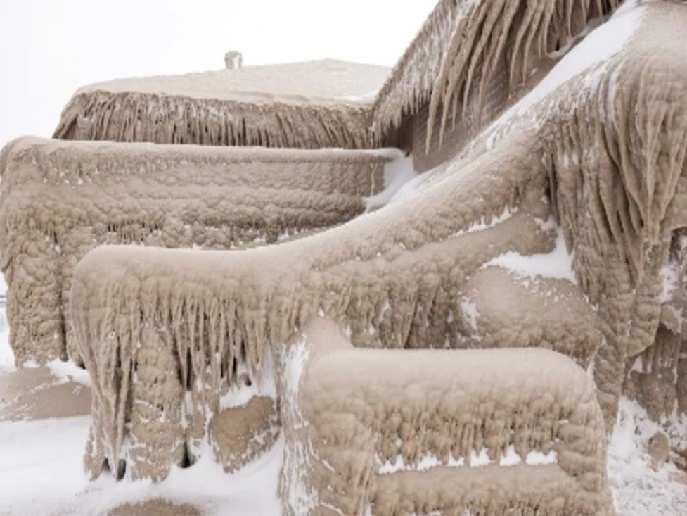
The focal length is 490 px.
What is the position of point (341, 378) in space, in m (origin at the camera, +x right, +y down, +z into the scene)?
(-0.02, 0.58, 2.40)

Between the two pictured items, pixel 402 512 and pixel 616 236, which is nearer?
pixel 402 512

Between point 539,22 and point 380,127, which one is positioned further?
point 380,127

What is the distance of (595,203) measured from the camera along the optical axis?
10.9 feet

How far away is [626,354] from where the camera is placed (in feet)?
11.3

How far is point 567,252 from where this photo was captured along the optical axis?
3.53m

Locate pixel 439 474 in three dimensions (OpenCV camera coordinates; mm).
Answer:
(457, 1054, 2499)

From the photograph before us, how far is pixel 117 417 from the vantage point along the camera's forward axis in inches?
122

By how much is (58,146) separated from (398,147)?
179 inches

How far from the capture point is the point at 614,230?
3249 millimetres

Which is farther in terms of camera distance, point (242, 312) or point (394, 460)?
point (242, 312)

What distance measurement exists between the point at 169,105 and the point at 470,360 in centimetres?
551

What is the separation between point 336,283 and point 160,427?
4.87 ft

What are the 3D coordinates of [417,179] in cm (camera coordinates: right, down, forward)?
(88, -97, 608)

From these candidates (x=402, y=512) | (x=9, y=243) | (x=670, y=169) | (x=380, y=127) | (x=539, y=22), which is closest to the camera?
(x=402, y=512)

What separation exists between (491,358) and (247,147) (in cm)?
466

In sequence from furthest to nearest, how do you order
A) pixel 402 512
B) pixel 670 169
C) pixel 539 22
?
pixel 539 22 > pixel 670 169 > pixel 402 512

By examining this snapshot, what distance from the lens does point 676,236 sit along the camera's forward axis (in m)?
3.42

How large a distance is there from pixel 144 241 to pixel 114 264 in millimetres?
2630

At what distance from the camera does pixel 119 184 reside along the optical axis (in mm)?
5441

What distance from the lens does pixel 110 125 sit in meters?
6.21

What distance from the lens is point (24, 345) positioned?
206 inches

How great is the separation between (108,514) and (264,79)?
725cm
